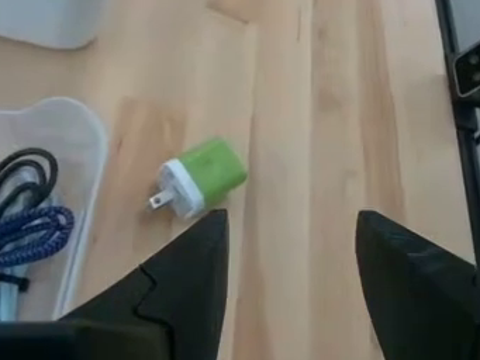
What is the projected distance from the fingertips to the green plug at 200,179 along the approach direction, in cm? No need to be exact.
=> 13 centimetres
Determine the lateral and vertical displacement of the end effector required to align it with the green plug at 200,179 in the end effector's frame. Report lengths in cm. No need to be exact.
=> left 4 centimetres, then down 4 centimetres
